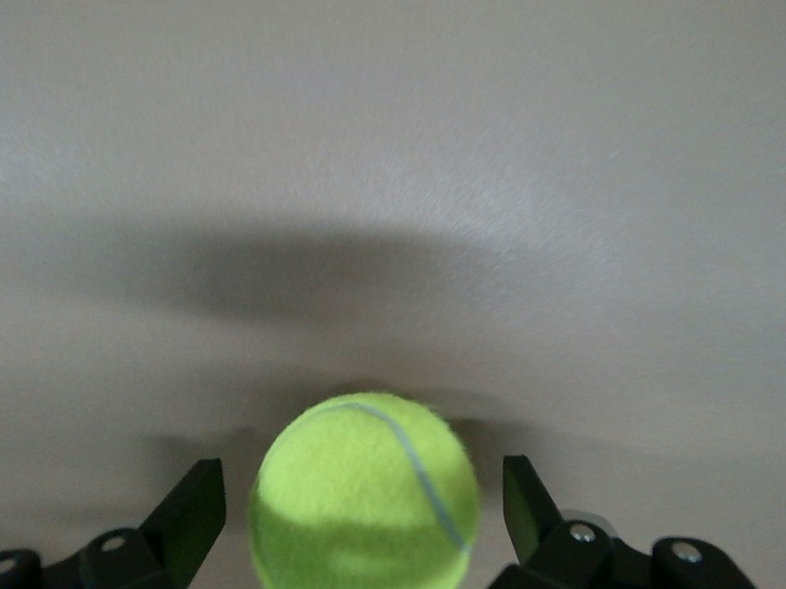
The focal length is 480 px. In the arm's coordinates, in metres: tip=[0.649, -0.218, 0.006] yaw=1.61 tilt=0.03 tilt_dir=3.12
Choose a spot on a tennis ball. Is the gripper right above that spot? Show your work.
Tennis ball: at (366, 502)
Going straight down, the gripper lands at: (364, 469)
Gap right in the image ≈ 0.002 m
Gap up in the image ≈ 0.007 m (measured in the arm's xy plane; from this camera angle, the point appears below the landing spot)
Image right, in the arm's axes = (cos(yaw), sin(yaw)) = (cos(1.61), sin(1.61)) = (-0.039, 0.999)
Image up, in the arm's axes = (-sin(yaw), cos(yaw)) = (-0.999, -0.039)
Move = gap right * image right + gap up * image up = 0.002 * (-0.039, 0.999) + 0.007 * (-0.999, -0.039) = (-0.007, 0.002) m
New position = tip + move = (0.649, -0.218) + (-0.007, 0.002) = (0.642, -0.216) m
Distance to move = sqrt((-0.007)^2 + 0.002^2) = 0.007 m
Lined up (within 0.02 m)? 0.007 < 0.02, so yes
